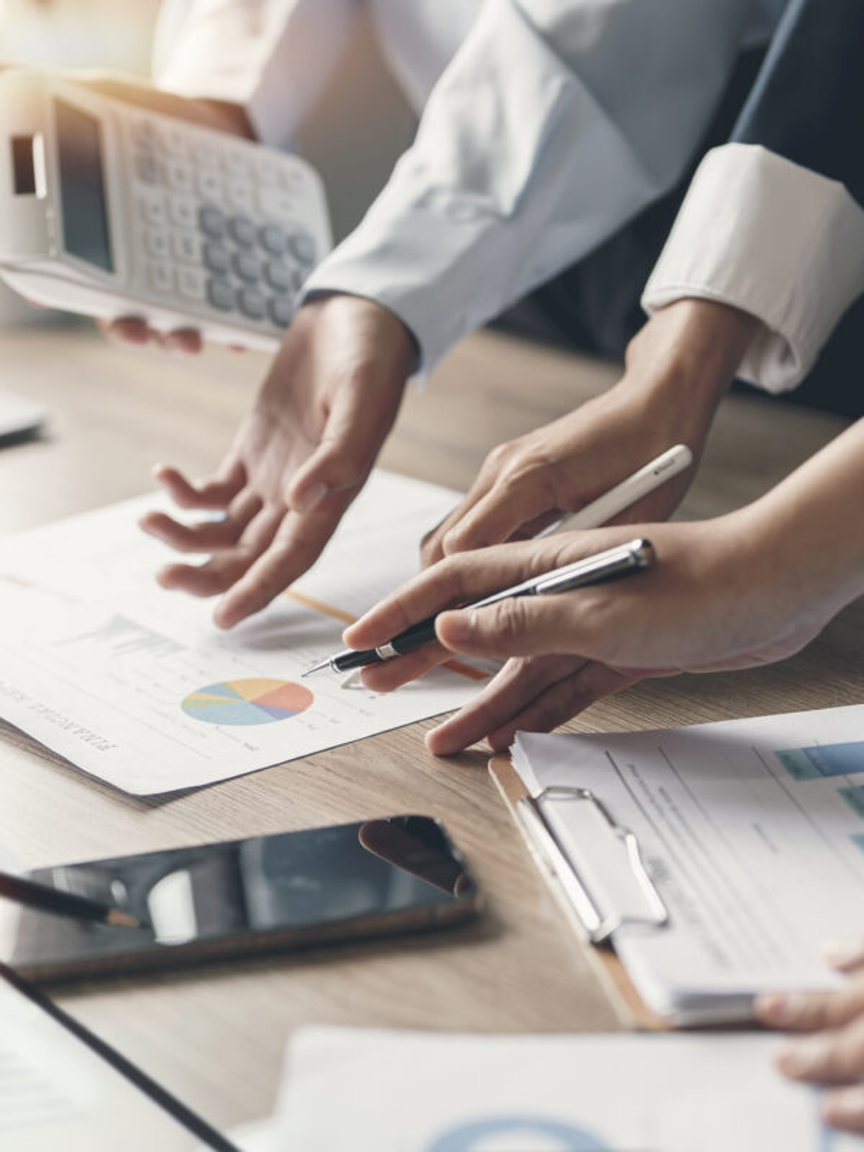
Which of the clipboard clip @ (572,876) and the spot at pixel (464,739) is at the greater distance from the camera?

The spot at pixel (464,739) is further away.

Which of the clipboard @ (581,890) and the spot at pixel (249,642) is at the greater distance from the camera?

The spot at pixel (249,642) is further away.

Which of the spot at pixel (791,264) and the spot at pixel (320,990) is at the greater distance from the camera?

The spot at pixel (791,264) is further away.

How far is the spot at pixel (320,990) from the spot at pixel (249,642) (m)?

About 0.49 m, straight-line.

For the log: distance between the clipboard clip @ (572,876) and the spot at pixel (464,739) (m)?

Approximately 0.20 m.

